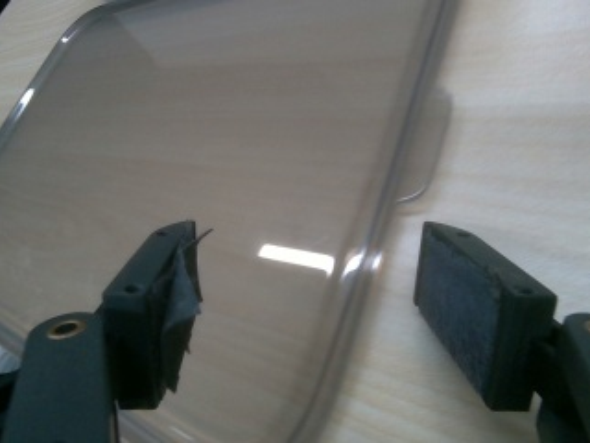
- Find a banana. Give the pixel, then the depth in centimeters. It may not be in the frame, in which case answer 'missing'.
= missing
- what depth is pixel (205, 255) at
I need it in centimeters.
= 15.9
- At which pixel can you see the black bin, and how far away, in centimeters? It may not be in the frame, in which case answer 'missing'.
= missing
